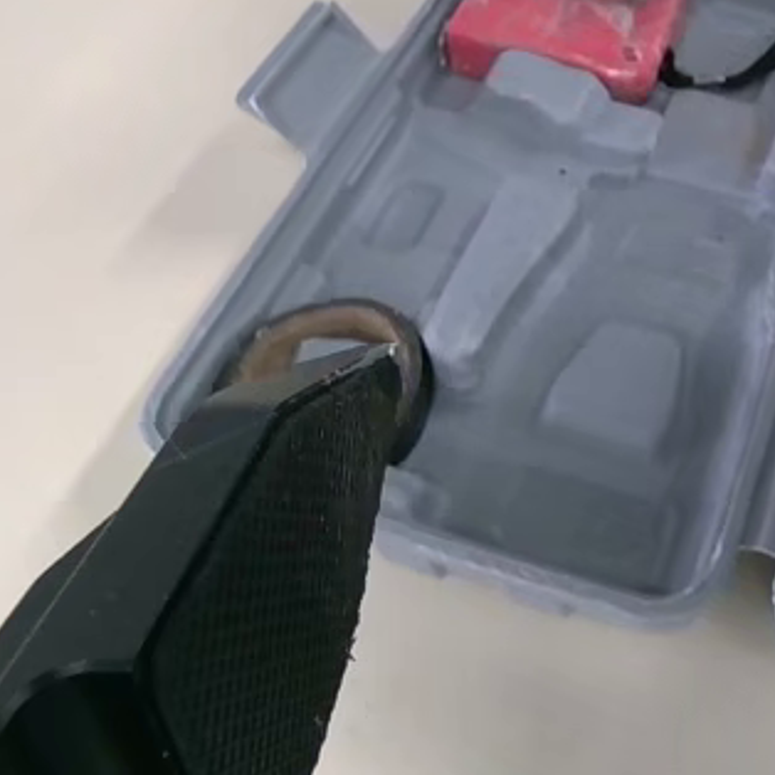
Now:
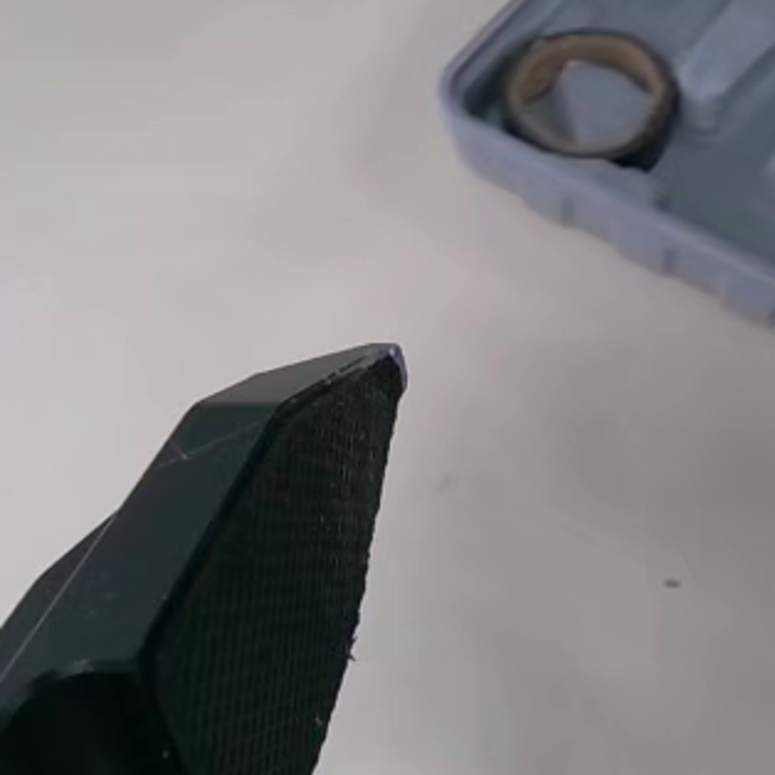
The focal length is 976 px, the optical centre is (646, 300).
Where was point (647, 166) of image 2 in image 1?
[402, 458]
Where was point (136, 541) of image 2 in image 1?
on the gripper
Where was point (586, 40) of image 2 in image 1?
[316, 317]
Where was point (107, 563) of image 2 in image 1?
on the gripper
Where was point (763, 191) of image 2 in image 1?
[540, 451]
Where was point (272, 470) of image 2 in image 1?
on the gripper
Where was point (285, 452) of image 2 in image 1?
on the gripper
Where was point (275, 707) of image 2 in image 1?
on the gripper
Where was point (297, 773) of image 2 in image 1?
on the gripper
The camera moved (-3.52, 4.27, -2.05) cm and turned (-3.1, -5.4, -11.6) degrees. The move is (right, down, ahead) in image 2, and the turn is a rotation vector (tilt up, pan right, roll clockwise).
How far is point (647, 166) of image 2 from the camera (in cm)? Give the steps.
In image 1: (402, 458)
Lens distortion: small
Corrected for the turn = (402, 458) rotated by (3.1, 5.4, 11.6) degrees = (478, 360)
Disparity in y = 360 − 166 = 194 px
Pixels from centre = 360 − 300 = 60 px
Depth = (focal length × move down − pixels from centre × move ahead) / disparity = (976 × 4.27 − 60 × (-2.05)) / 194 = (4167.52 − (-123)) / 194 = 4290.52 / 194 = 22.1 cm
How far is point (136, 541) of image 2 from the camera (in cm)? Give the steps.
In image 1: it moves with the camera, so can't triangulate
Depth by eye ≈ 6.3 cm
